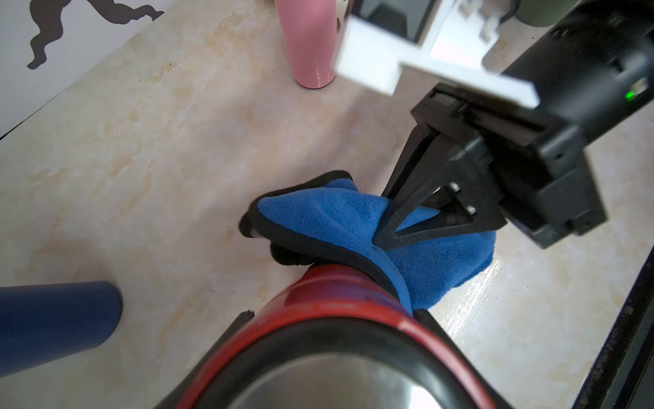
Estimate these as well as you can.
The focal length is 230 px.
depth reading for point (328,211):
0.135 meters
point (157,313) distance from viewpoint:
0.249 meters
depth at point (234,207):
0.276 meters
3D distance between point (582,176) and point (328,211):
0.112 meters
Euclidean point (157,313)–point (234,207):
0.132 meters
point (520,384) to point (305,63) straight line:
0.390 meters
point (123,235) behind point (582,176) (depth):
0.181 meters
